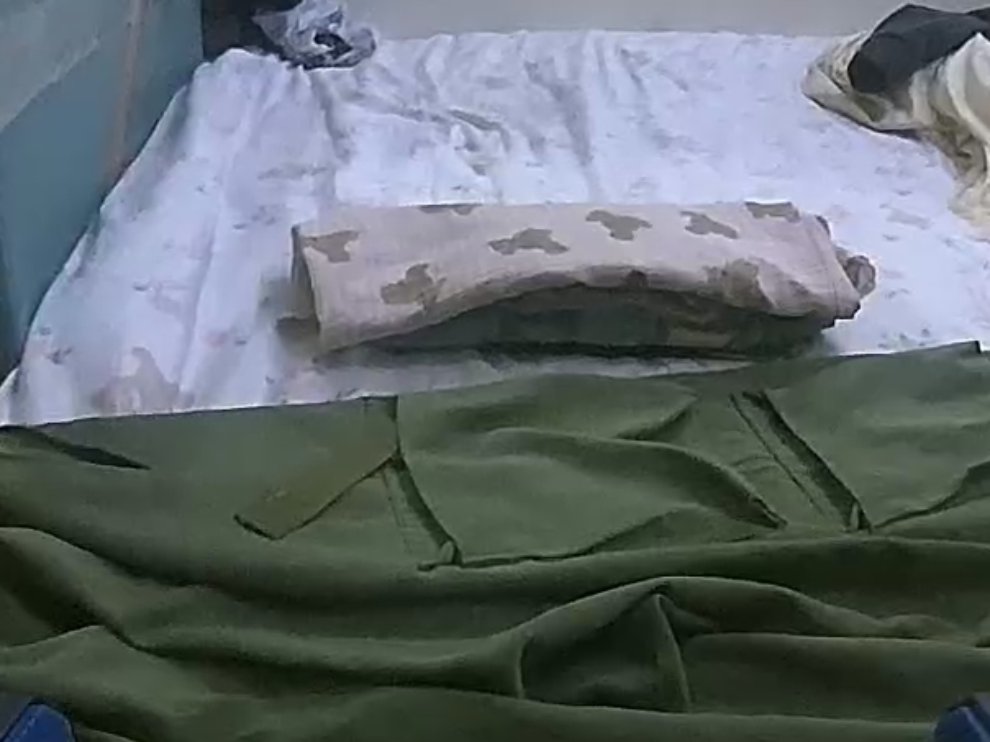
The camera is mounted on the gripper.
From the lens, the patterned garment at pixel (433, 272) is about 59.1 cm away.
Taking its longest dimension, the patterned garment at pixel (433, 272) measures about 36.5 cm.
